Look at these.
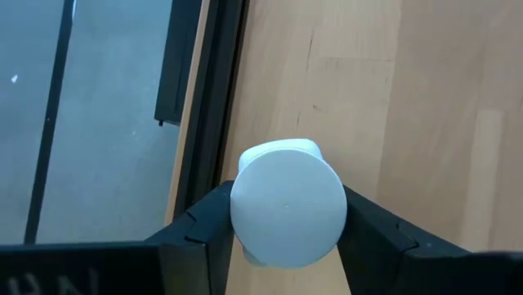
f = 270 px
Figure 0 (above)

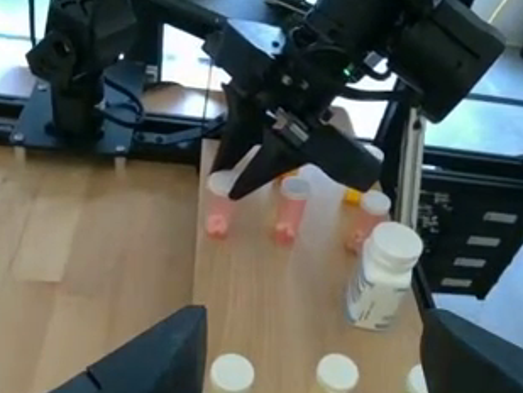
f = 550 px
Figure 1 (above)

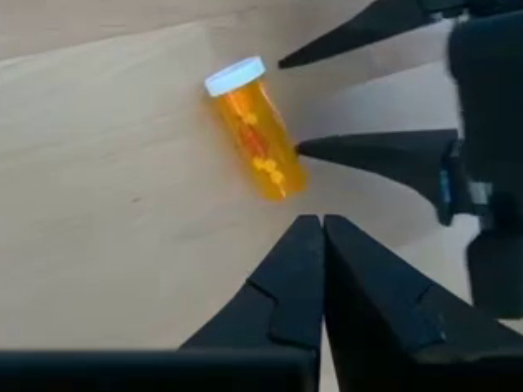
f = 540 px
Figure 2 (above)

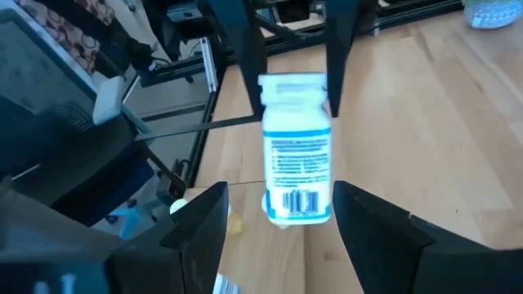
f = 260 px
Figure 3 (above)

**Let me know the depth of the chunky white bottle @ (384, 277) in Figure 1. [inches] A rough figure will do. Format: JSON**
{"result_in": 16}

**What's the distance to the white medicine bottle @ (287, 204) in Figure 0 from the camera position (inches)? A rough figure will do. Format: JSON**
{"result_in": 4}

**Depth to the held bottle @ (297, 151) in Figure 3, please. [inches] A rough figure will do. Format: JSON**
{"result_in": 5}

